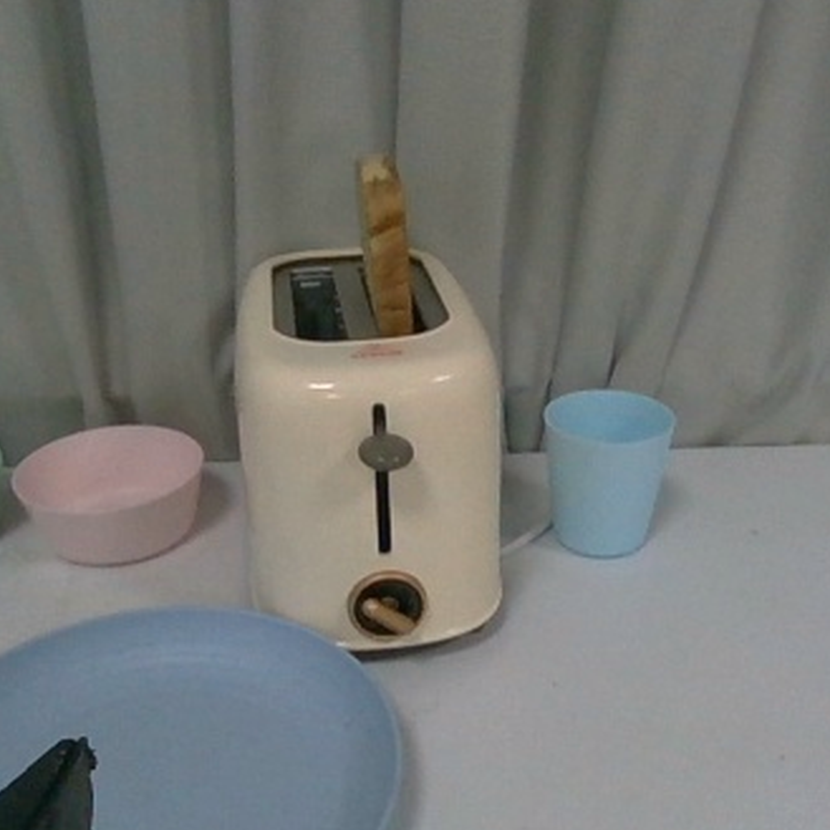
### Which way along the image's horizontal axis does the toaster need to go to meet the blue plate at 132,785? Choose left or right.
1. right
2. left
2

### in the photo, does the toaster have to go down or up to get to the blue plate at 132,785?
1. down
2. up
1

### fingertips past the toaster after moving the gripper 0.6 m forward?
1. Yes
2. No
1

